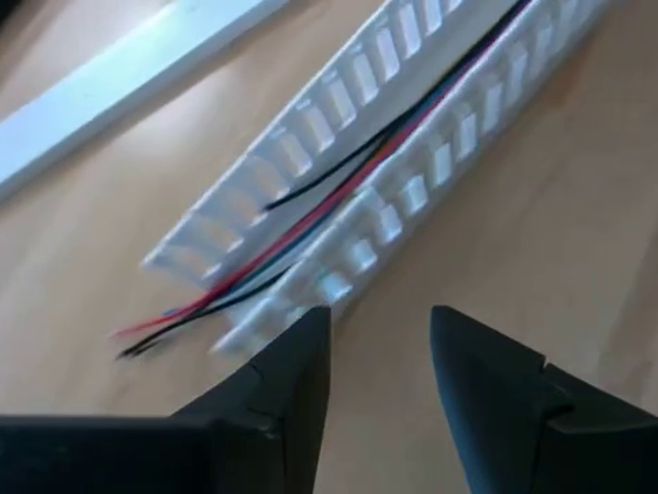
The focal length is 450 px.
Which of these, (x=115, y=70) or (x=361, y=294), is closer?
(x=361, y=294)

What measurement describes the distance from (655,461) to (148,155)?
247 millimetres

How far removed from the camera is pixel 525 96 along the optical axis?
17.8cm

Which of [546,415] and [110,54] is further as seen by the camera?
[110,54]

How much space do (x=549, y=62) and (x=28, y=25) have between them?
1.191ft

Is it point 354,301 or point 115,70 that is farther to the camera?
point 115,70

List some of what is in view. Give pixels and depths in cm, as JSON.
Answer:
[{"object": "slotted white channel", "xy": [403, 192], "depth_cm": 15.7}]

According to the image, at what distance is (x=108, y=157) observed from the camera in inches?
9.82

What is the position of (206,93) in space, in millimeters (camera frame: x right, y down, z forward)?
(-67, -83, 244)

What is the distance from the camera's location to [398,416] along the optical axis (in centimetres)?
15.3

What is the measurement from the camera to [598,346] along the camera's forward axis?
14.2 cm

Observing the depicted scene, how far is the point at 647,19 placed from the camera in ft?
0.591

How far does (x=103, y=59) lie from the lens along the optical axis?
0.898ft

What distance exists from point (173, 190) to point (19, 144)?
119 millimetres

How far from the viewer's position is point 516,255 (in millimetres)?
161

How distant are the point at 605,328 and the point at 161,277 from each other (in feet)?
0.593

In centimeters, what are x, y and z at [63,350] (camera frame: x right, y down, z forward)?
(-12.4, 4.9, 20.9)

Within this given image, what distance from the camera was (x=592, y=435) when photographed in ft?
0.158
